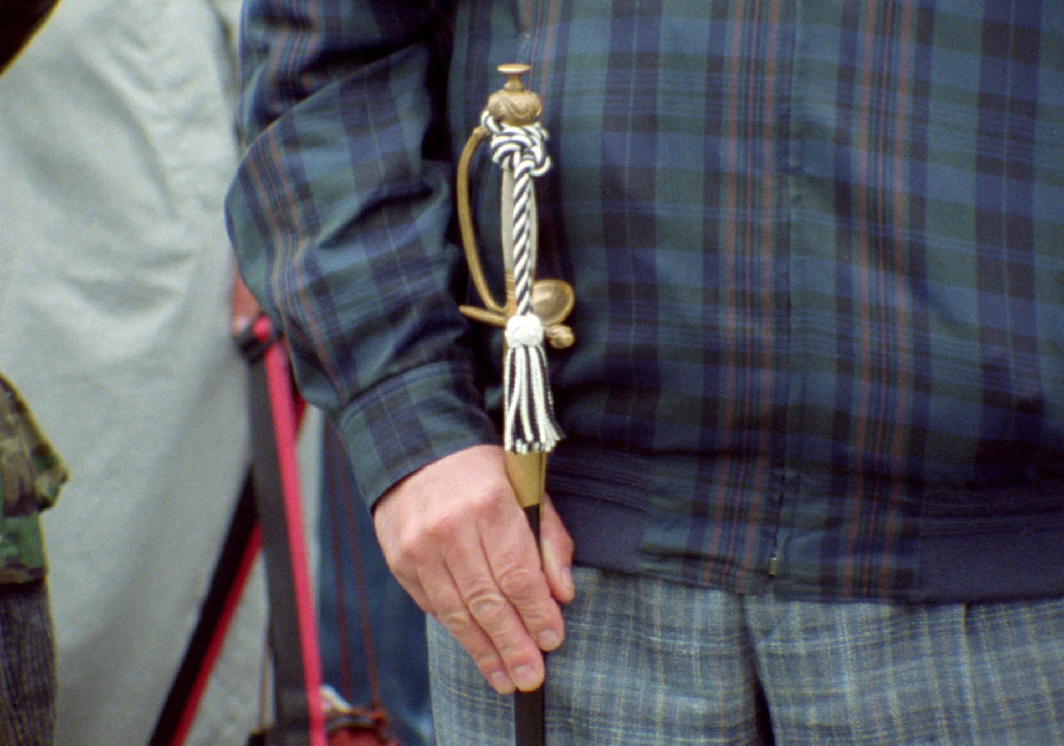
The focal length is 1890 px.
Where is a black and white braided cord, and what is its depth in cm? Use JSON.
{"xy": [525, 324], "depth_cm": 116.7}
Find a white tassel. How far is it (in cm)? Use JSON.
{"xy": [527, 389], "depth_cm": 117.0}
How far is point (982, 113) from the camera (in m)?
1.113
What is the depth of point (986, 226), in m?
1.112
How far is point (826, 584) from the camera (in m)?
1.152
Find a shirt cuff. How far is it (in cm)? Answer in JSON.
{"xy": [414, 424], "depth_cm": 119.8}
